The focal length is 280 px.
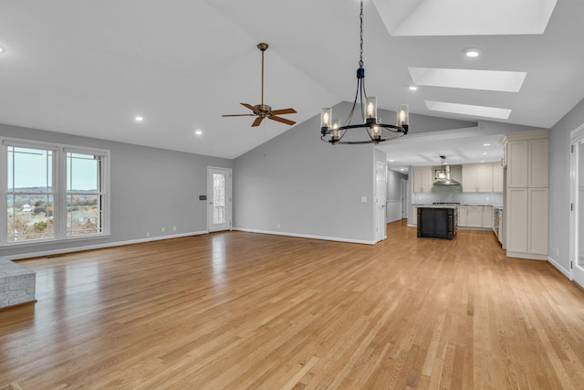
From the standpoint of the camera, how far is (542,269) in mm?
4637

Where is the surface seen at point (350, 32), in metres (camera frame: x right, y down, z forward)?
(0.68, -1.87, 3.25)

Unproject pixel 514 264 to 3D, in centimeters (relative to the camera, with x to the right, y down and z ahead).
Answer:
(396, 124, 504)

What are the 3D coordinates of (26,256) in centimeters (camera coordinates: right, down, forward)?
(-512, 118, 544)

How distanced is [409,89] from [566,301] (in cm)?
351

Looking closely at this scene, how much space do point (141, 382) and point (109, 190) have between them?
5940 millimetres

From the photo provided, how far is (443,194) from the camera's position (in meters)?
10.9

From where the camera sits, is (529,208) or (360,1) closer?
(360,1)

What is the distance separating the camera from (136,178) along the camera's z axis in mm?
7160

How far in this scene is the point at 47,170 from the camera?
580 cm

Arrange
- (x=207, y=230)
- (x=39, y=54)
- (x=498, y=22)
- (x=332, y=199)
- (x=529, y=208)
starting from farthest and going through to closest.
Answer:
(x=207, y=230) → (x=332, y=199) → (x=529, y=208) → (x=39, y=54) → (x=498, y=22)

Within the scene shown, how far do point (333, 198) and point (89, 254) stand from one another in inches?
224

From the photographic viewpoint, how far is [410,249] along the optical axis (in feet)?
20.9

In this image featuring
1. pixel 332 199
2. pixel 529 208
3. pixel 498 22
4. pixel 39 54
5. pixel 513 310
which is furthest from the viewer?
pixel 332 199

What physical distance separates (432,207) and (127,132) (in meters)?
8.12

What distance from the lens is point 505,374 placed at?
76.5 inches

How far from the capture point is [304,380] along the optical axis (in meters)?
1.88

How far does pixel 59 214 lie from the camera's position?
5.88 metres

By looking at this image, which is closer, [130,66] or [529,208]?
[130,66]

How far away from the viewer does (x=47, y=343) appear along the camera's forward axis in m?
2.34

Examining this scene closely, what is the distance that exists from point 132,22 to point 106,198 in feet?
14.7

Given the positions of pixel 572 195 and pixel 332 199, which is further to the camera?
pixel 332 199

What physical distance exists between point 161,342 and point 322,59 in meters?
4.24
